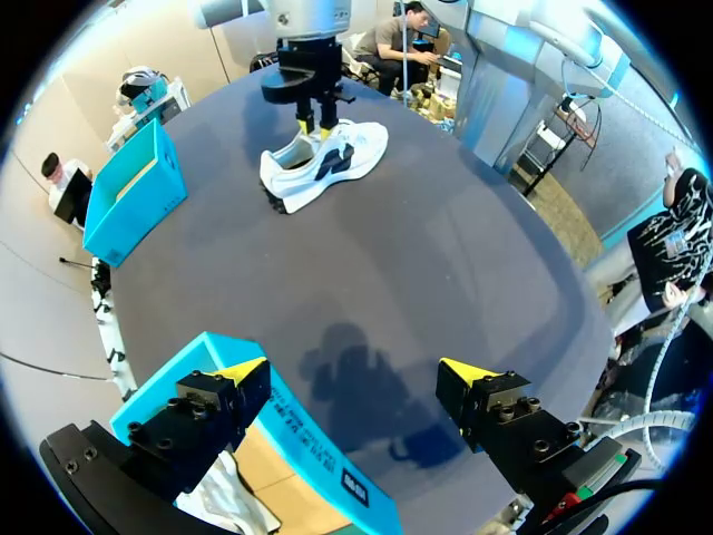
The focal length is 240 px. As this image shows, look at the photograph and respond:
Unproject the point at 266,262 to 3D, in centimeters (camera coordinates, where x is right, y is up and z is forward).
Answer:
(-15.4, 1.9, 39.4)

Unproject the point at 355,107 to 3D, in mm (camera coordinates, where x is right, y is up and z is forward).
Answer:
(4, 474, 554)

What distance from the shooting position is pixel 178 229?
425mm

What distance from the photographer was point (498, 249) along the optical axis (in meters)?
0.401

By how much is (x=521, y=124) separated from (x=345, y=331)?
2.910 ft

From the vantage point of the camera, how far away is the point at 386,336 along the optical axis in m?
0.351

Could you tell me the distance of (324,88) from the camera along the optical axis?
0.244 metres

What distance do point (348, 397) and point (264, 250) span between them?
0.286 meters

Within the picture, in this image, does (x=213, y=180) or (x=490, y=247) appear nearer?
(x=490, y=247)

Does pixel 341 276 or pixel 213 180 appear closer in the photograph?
pixel 341 276

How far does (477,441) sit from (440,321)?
0.311 metres

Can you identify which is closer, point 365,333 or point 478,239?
point 365,333

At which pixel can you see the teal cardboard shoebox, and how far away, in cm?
(303,445), 21.6 cm

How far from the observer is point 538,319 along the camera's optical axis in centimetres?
35.2

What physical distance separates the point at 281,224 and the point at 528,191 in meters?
1.453

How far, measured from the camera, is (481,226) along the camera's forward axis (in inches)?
16.44

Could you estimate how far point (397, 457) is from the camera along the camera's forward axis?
0.282 meters

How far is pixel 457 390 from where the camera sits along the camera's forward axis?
0.290ft
